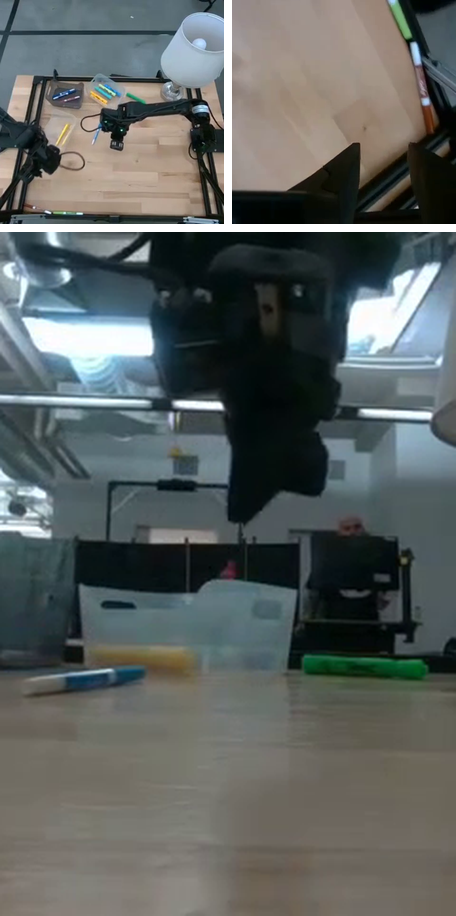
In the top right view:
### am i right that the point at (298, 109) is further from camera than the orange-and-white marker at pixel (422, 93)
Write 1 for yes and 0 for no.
0

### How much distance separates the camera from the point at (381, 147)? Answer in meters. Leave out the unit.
0.282

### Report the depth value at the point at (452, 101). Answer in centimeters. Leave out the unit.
29.3

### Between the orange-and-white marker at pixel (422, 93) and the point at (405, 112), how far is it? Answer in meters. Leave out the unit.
0.040

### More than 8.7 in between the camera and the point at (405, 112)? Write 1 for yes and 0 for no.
1

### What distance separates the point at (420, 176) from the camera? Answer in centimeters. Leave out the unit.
8.1

